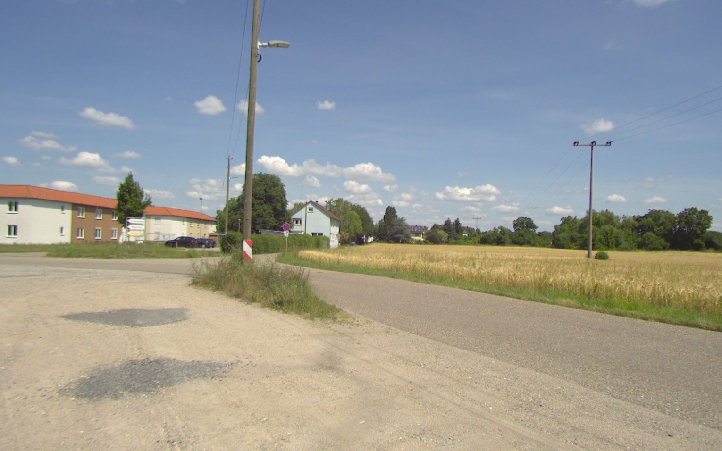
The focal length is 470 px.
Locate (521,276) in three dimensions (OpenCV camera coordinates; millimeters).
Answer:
(4706, 1449, 13885)

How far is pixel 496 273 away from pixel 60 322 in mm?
11835

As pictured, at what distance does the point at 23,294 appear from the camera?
1084cm

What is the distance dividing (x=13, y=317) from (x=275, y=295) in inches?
182

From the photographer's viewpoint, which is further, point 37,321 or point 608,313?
point 608,313

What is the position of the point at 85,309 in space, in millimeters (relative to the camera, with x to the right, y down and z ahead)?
(-5210, 1533, 8668)

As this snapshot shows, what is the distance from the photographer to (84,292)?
446 inches

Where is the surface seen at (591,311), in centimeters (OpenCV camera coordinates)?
(451, 163, 929)

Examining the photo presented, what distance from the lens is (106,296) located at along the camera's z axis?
10453 millimetres

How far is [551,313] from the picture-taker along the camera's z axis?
8.78 metres

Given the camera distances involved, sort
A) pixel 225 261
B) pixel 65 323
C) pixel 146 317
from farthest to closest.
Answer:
pixel 225 261, pixel 146 317, pixel 65 323

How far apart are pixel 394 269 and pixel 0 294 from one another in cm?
1240

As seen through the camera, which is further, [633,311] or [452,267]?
[452,267]

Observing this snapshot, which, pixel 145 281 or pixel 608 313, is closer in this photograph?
pixel 608 313

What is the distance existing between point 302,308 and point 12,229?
2405 inches

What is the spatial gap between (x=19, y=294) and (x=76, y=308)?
3.37 meters

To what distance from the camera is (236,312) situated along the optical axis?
8.69 m

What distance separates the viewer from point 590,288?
12.3 meters

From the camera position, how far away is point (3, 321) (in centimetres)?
755

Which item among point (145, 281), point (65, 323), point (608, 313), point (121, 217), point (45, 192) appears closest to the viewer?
point (65, 323)

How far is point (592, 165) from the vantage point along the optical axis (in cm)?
5171

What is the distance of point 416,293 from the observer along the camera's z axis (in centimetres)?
1136

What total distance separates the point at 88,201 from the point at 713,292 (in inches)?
2881
